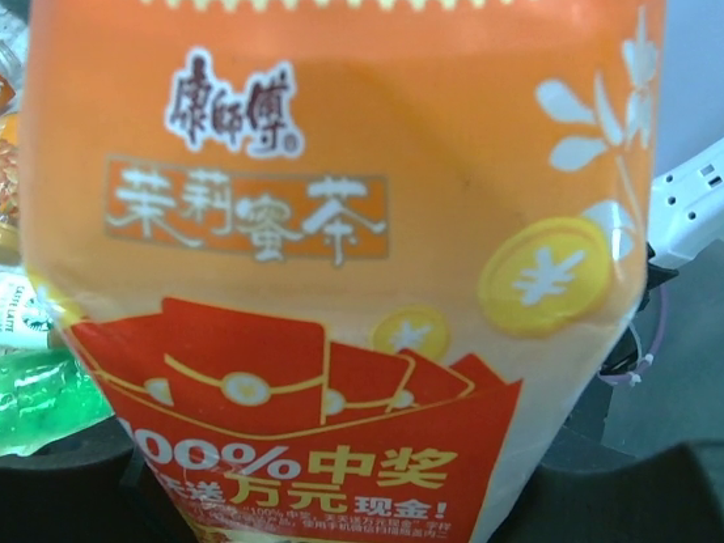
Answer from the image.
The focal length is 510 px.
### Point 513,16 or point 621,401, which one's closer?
Point 513,16.

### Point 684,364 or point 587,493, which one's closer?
Point 587,493.

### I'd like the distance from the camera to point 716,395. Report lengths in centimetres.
53.8cm.

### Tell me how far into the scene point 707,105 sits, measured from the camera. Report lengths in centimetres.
60.8cm.

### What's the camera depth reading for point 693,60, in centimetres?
57.7cm.

